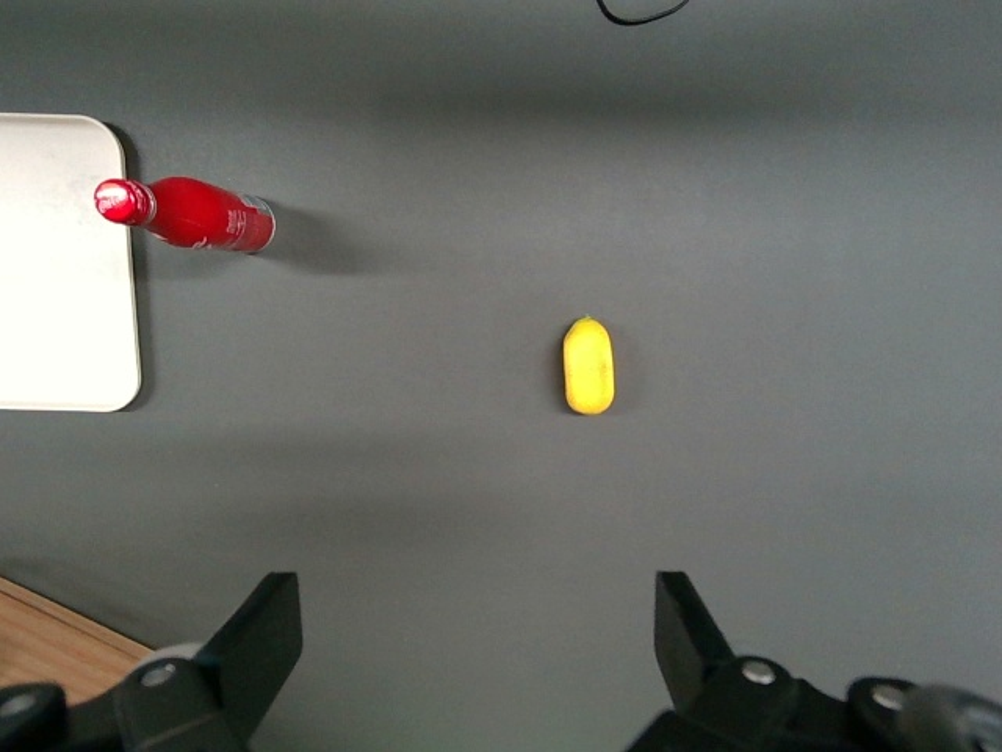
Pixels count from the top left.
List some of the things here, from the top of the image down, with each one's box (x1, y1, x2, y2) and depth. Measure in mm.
- white tray: [0, 114, 141, 412], 564 mm
- red bottle: [94, 177, 276, 252], 418 mm
- brown wooden board: [0, 580, 150, 703], 578 mm

